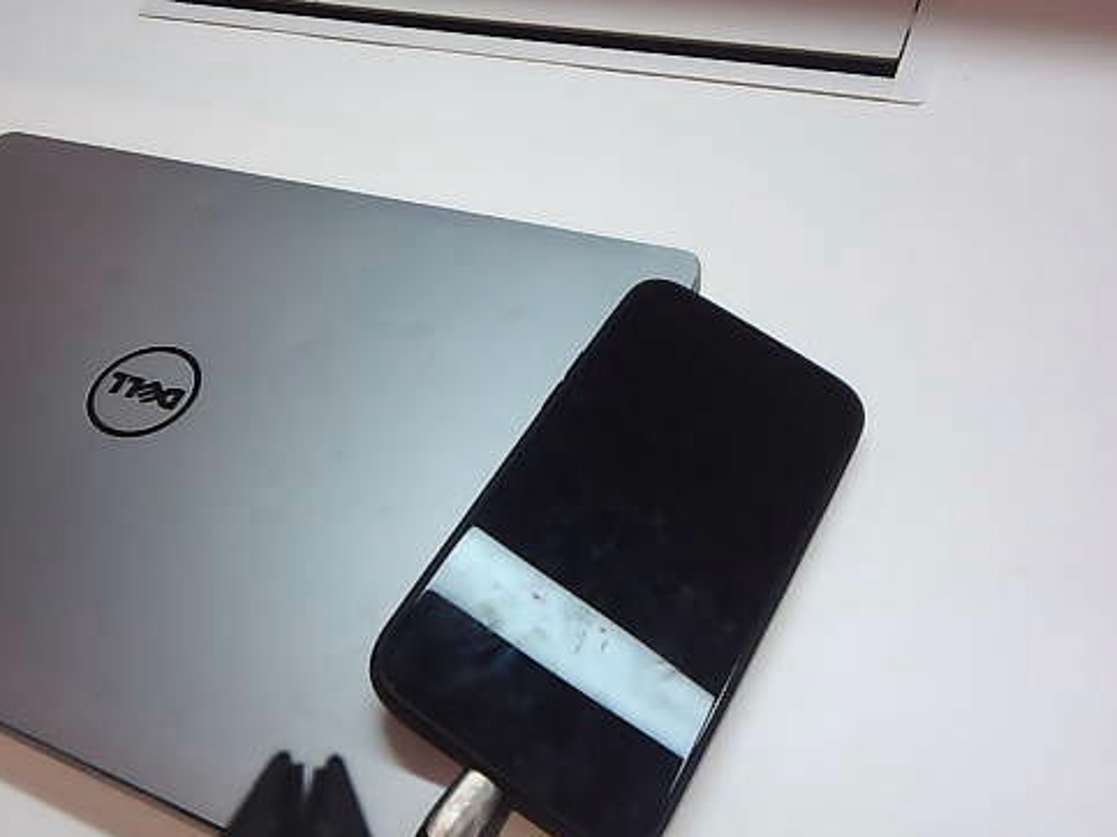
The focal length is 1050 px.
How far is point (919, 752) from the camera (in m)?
0.260
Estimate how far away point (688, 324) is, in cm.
32.4
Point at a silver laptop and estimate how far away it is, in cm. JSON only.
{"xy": [237, 442], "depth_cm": 33.7}
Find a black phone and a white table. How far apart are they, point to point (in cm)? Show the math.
Black phone: at (630, 535), depth ≈ 28.3 cm
White table: at (953, 720), depth ≈ 26.4 cm
Gap across the image ≈ 8.8 cm
Depth gap = 28.3 - 26.4 = 1.9 cm
Distance = sqrt(gap across the image^2 + depth gap^2) = sqrt(8.8^2 + 1.9^2) = 9.0 cm
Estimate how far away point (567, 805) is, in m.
0.241
